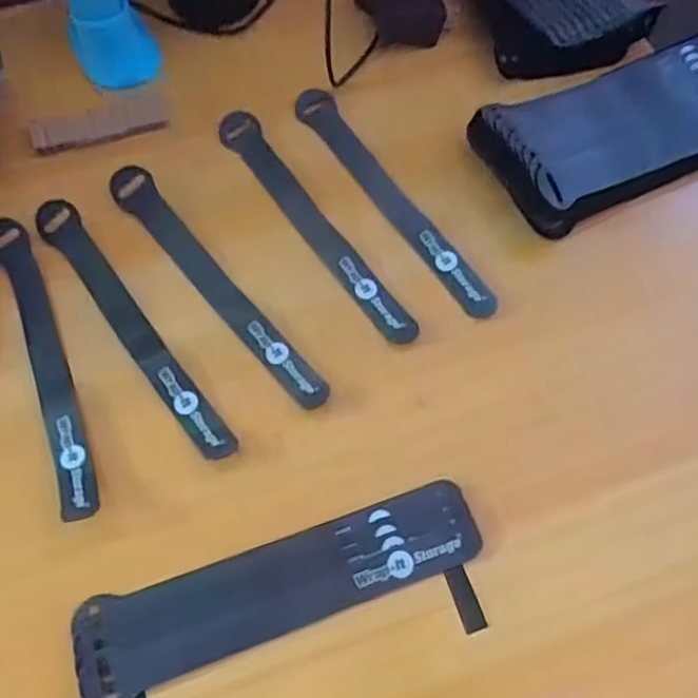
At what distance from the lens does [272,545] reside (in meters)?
0.353

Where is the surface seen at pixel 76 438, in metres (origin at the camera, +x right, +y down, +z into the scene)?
(-0.147, 0.048, 0.371)

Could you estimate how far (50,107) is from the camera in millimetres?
499

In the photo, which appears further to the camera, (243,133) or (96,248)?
(243,133)

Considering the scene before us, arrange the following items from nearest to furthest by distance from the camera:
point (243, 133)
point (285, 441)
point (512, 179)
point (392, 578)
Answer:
point (392, 578) < point (285, 441) < point (512, 179) < point (243, 133)

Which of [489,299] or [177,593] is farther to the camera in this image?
[489,299]

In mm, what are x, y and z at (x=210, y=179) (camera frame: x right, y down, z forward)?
(-91, -111, 449)

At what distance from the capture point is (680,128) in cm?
45.9

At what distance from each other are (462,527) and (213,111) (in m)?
0.335

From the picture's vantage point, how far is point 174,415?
38.0 centimetres

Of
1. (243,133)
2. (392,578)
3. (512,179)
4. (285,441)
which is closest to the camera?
(392,578)

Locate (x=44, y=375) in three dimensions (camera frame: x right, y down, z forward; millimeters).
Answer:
(-175, 15, 394)

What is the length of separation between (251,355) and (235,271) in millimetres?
59

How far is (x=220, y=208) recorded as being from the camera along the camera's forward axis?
0.441m

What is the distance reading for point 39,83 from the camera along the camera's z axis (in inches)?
20.38

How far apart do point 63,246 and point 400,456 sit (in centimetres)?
24.8

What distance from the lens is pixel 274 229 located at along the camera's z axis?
43.4 centimetres

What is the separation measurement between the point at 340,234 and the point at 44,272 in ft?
0.604

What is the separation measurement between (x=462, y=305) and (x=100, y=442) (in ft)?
0.730

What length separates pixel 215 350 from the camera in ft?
1.310

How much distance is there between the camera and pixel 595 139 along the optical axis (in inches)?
17.23

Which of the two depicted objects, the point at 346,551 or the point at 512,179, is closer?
the point at 346,551

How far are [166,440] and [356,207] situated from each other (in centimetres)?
18.8
